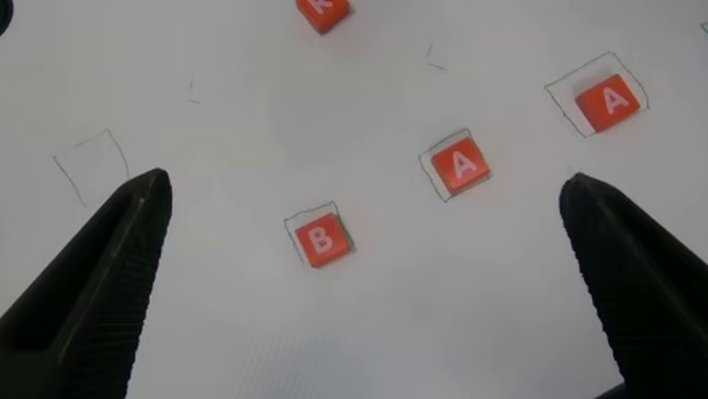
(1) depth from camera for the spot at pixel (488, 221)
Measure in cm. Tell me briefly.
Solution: Somewhere near 38 cm.
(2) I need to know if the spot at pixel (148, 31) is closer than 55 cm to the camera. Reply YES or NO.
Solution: YES
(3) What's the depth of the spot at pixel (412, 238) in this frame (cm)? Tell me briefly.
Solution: 38 cm from the camera.
